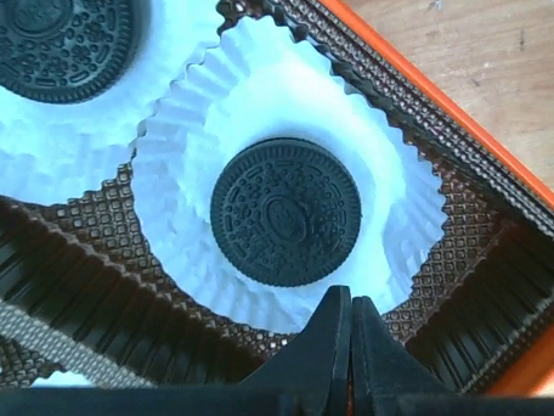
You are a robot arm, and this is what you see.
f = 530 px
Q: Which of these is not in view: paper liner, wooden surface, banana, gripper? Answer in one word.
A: Banana
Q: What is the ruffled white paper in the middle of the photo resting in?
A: It is resting in a dark brown textured tray.
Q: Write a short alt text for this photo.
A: A robot gripper reaches over round dark treats in white paper liners.
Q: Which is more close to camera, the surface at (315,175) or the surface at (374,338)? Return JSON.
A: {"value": "surface at (374,338)"}
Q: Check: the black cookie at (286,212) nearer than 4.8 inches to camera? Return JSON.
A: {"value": false}
